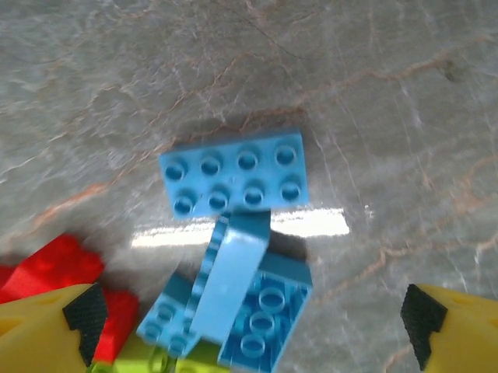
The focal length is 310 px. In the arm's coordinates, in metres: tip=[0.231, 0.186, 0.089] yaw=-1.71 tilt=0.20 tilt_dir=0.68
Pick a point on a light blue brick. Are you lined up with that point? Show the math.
Light blue brick: pixel (257, 172)
Spot straight below the gripper: (266, 238)
Error right in the image ≈ -0.006 m
Error up in the image ≈ 0.025 m
Image right, in the arm's axes = (cos(yaw), sin(yaw)) = (cos(-1.71), sin(-1.71)) = (-0.139, -0.990)
Image up, in the arm's axes = (-sin(yaw), cos(yaw)) = (0.990, -0.139)
Move = error right * image right + error up * image up = -0.006 * (-0.139, -0.990) + 0.025 * (0.990, -0.139) = (0.026, 0.002) m
New position = tip + move = (0.231, 0.186) + (0.026, 0.002) = (0.257, 0.188) m
Length of the move = sqrt(0.026^2 + 0.002^2) = 0.026 m
Lined up (within 0.02 m)? 0.026 >= 0.02, so no
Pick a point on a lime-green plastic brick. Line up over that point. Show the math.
Lime-green plastic brick: pixel (201, 360)
Spot straight below the gripper: (266, 238)
Error right in the image ≈ -0.038 m
Error up in the image ≈ -0.090 m
Image right, in the arm's axes = (cos(yaw), sin(yaw)) = (cos(-1.71), sin(-1.71)) = (-0.139, -0.990)
Image up, in the arm's axes = (-sin(yaw), cos(yaw)) = (0.990, -0.139)
Move = error right * image right + error up * image up = -0.038 * (-0.139, -0.990) + (-0.090) * (0.990, -0.139) = (-0.084, 0.050) m
New position = tip + move = (0.231, 0.186) + (-0.084, 0.050) = (0.147, 0.236) m
Length of the move = sqrt((-0.084)^2 + 0.050^2) = 0.098 m
Lined up before moving (within 0.02 m)? 0.098 >= 0.02, so no
